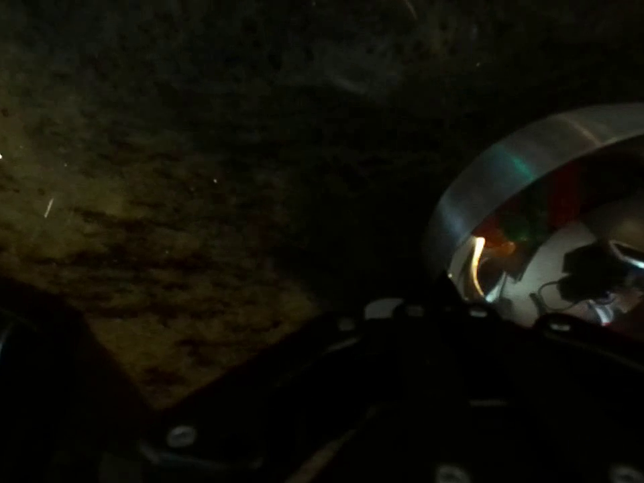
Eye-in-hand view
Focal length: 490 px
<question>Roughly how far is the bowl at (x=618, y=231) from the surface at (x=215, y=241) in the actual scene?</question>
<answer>0.180 metres</answer>
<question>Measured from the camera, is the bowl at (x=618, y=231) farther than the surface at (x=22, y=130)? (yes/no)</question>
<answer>no</answer>
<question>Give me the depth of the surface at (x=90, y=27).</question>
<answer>0.192 metres</answer>
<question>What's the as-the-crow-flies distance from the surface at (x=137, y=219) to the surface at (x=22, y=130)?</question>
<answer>0.060 metres</answer>
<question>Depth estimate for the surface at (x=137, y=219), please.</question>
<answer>0.240 metres</answer>
